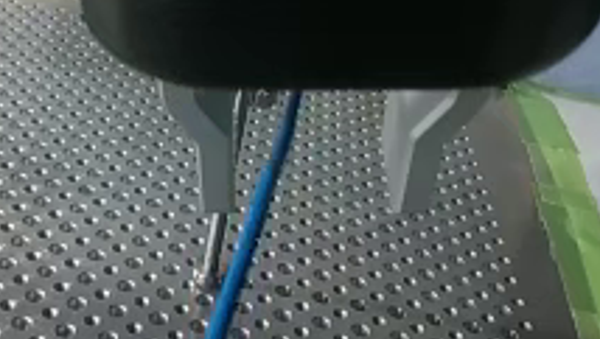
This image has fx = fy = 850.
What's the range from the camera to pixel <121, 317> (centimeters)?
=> 40.1
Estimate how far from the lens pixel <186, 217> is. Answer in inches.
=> 19.2
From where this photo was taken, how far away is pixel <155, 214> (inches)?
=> 19.0
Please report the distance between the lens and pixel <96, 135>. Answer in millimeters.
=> 549
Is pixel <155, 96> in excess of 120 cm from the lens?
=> Nope.
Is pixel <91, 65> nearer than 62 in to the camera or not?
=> Yep.
